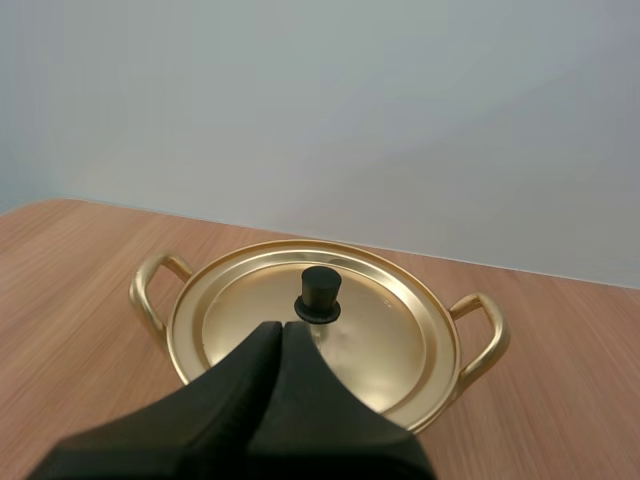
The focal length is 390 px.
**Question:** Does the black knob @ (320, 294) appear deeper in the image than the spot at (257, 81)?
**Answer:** Nope.

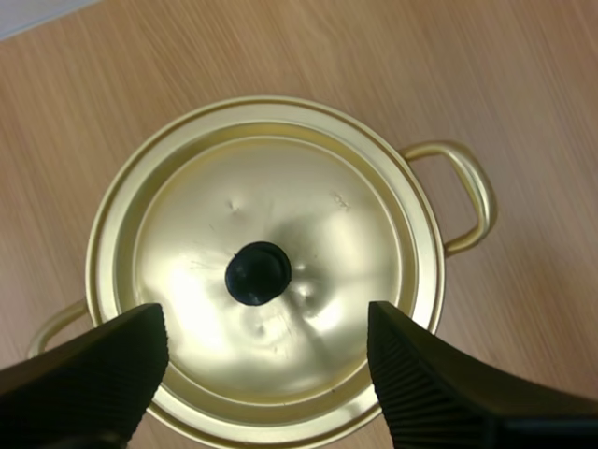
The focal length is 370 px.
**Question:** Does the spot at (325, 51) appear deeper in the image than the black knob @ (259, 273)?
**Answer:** Yep.

